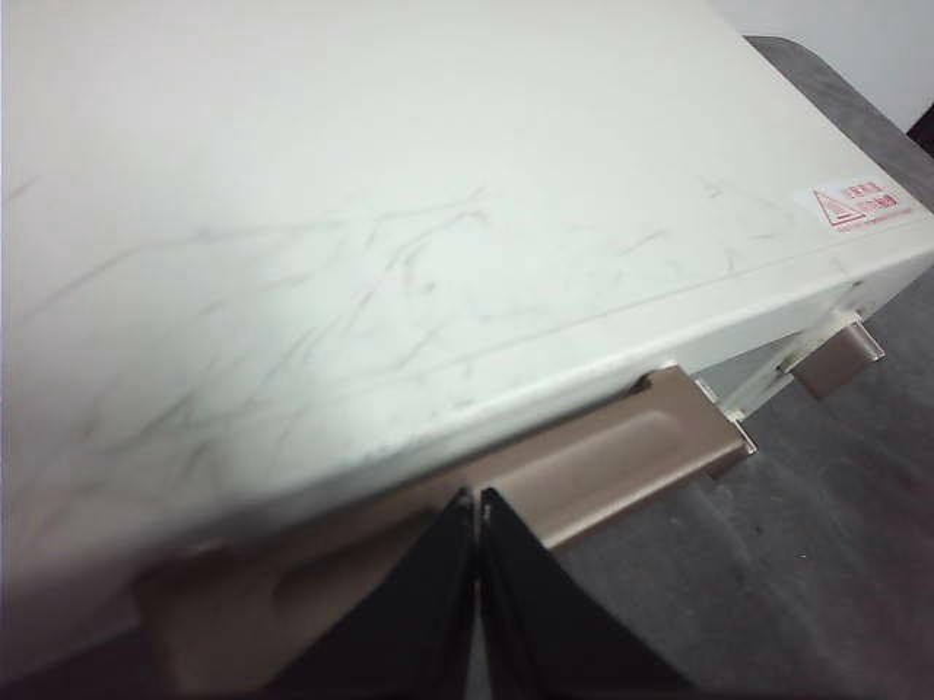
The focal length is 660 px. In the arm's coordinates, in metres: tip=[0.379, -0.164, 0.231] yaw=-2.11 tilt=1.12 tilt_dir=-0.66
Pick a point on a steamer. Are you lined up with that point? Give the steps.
Steamer: pixel (367, 248)
Where the gripper would land if lowered straight down: (483, 509)
Offset right in the image: about -0.030 m
Offset up in the image: about 0.056 m
Image right, in the arm's axes = (cos(yaw), sin(yaw)) = (cos(-2.11), sin(-2.11)) = (-0.513, -0.858)
Image up, in the arm's axes = (-sin(yaw), cos(yaw)) = (0.858, -0.513)
Move = offset right * image right + offset up * image up = -0.030 * (-0.513, -0.858) + 0.056 * (0.858, -0.513) = (0.063, -0.003) m
Target = tip + move = (0.379, -0.164) + (0.063, -0.003) = (0.442, -0.167) m
Length of the move = sqrt(0.063^2 + (-0.003)^2) = 0.063 m
Lined up (within 0.02 m)? 0.063 >= 0.02, so no
